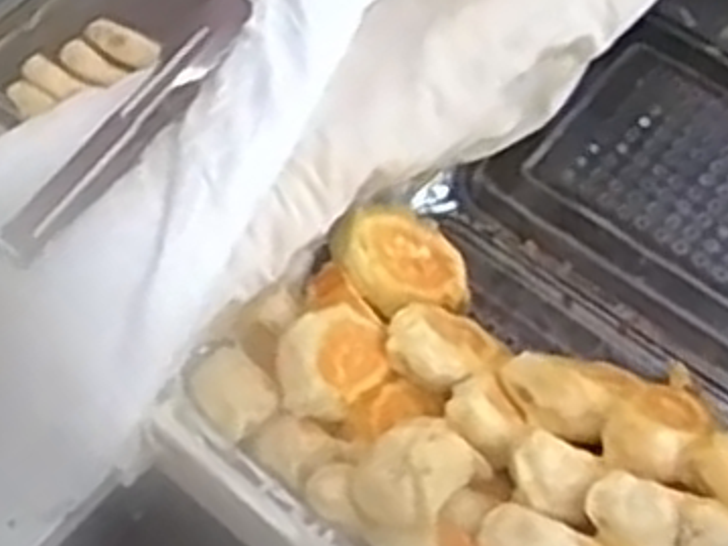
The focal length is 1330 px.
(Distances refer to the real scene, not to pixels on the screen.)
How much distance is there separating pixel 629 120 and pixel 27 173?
1.559 ft

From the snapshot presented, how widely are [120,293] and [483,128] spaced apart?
28.2 centimetres

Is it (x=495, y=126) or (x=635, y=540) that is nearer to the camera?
(x=635, y=540)

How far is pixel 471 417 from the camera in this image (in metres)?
0.838

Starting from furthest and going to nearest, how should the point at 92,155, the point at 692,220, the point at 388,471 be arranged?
1. the point at 692,220
2. the point at 92,155
3. the point at 388,471

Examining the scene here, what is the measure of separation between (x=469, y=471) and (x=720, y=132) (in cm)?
38.5

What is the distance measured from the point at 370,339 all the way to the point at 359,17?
0.239 metres

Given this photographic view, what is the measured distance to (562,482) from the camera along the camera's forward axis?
813 millimetres

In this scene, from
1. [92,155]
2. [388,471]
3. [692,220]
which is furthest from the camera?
[692,220]

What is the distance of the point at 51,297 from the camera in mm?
820

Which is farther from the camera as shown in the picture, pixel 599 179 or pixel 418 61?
pixel 599 179

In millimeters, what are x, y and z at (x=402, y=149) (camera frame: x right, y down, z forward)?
(26, -83, 895)

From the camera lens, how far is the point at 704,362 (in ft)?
3.126

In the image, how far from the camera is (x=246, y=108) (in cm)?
87.0

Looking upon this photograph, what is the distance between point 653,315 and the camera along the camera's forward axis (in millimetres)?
969

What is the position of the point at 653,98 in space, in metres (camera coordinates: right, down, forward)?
(0.233, -0.140, 1.061)

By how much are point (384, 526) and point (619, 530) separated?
141mm

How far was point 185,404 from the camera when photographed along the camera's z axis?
85.2 centimetres

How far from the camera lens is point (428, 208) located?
3.399 ft

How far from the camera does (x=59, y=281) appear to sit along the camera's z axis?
82.1 cm

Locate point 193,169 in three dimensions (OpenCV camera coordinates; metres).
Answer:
(-0.109, -0.066, 0.851)

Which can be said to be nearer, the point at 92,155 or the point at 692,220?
the point at 92,155

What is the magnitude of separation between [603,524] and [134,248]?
33.1 centimetres
